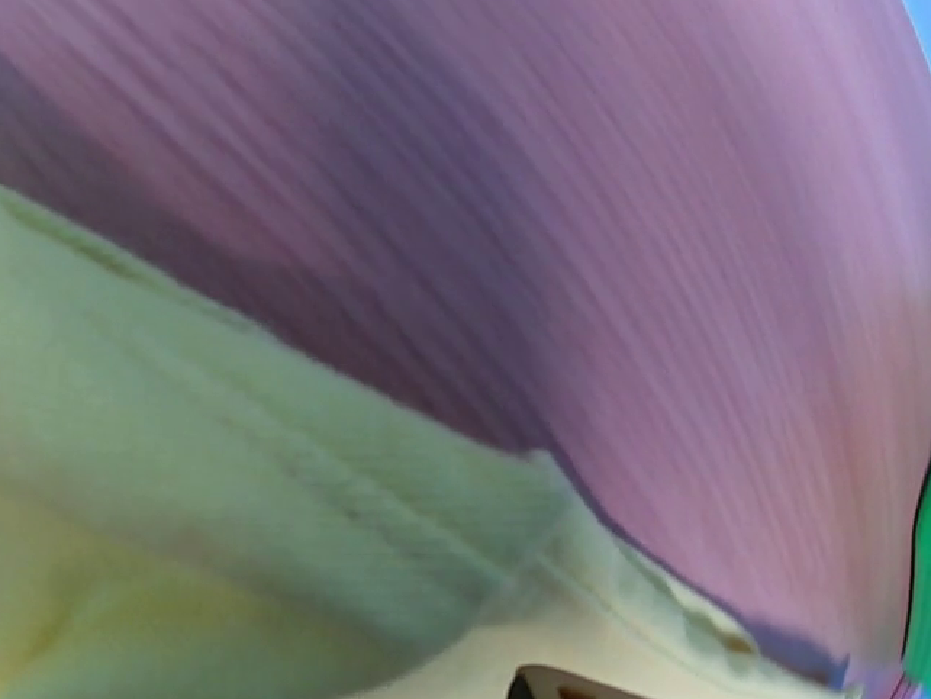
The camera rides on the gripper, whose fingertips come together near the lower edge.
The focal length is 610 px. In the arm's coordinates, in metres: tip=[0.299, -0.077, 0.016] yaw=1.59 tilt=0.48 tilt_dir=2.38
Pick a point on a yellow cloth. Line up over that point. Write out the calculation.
Yellow cloth: pixel (193, 532)
Spot straight below the gripper: (376, 677)
Error right in the picture ≈ -0.027 m
Error up in the picture ≈ 0.030 m
Picture right, in the arm's axes = (cos(yaw), sin(yaw)) = (cos(1.59), sin(1.59)) = (-0.019, 1.000)
Picture up, in the arm's axes = (-sin(yaw), cos(yaw)) = (-1.000, -0.019)
Move = error right * picture right + error up * picture up = -0.027 * (-0.019, 1.000) + 0.030 * (-1.000, -0.019) = (-0.029, -0.028) m
New position = tip + move = (0.299, -0.077) + (-0.029, -0.028) = (0.270, -0.105) m
Length of the move = sqrt((-0.029)^2 + (-0.028)^2) = 0.040 m
Lined up before the move (within 0.02 m)? 0.040 >= 0.02, so no
